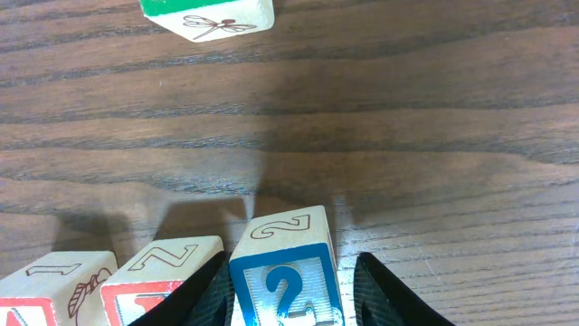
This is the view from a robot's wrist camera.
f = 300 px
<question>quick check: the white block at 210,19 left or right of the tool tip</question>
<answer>left</answer>
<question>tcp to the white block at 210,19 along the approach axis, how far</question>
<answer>1.9cm</answer>
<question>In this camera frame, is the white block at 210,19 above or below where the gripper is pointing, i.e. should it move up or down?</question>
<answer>up</answer>
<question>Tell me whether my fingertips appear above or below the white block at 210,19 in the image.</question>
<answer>below</answer>
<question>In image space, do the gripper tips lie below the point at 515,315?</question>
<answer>no</answer>
